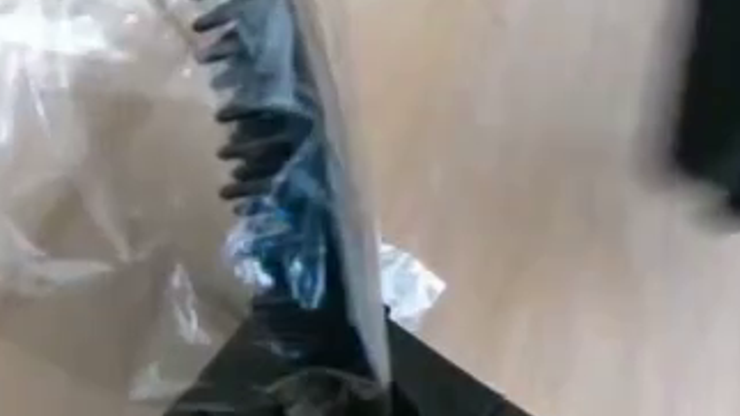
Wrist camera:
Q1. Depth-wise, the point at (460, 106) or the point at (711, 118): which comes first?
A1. The point at (711, 118)

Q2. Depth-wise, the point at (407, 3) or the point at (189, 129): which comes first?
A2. The point at (189, 129)

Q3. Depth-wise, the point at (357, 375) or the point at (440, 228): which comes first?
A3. The point at (357, 375)

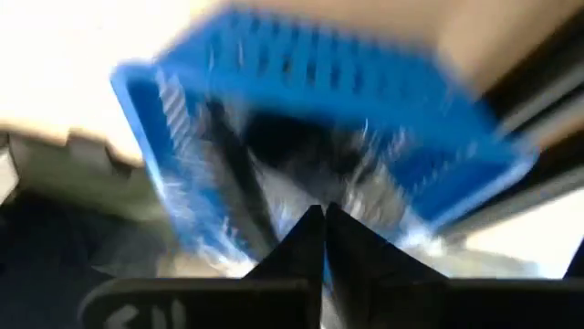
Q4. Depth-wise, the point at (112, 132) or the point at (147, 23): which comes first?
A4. The point at (147, 23)

